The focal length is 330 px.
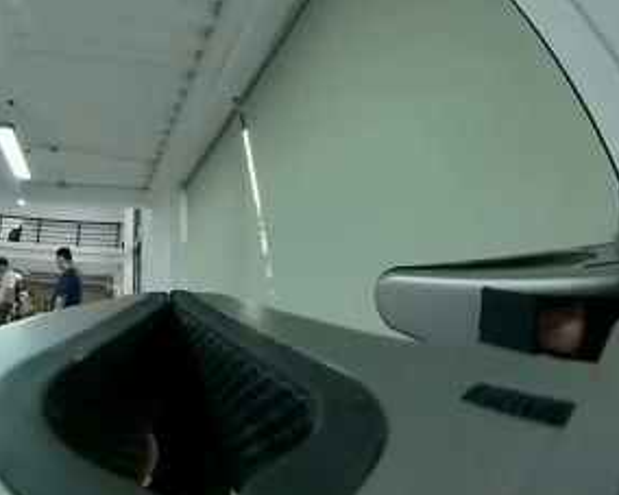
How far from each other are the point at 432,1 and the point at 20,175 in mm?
4358

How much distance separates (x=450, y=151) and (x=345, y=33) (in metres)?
0.849

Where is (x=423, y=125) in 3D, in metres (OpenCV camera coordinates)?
(0.471, -0.444, 1.300)

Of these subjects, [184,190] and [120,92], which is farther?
[184,190]

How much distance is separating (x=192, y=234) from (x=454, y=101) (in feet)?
9.899

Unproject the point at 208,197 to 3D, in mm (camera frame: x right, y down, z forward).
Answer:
(-984, -473, 3185)

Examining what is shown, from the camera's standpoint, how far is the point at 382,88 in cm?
142.8

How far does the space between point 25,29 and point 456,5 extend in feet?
8.826

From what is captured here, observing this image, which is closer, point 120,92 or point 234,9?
point 234,9

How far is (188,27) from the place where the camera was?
6.384 feet

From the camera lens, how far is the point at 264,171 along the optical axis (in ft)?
7.552

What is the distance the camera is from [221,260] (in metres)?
2.891

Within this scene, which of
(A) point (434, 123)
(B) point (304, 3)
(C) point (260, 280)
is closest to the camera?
(A) point (434, 123)

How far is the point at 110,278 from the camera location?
13.605ft

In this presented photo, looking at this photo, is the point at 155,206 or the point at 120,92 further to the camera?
the point at 155,206

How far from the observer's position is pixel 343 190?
170.6 centimetres

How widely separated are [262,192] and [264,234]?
0.954 feet

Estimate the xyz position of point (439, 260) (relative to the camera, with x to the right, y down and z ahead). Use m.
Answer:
(0.476, 0.061, 1.317)

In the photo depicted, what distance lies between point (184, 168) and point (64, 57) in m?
1.917

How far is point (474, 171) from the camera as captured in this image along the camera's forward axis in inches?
46.11

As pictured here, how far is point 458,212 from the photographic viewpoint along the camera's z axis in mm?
1240

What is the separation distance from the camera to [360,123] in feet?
5.148

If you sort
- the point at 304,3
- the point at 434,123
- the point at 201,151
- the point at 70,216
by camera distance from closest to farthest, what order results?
the point at 434,123
the point at 304,3
the point at 201,151
the point at 70,216
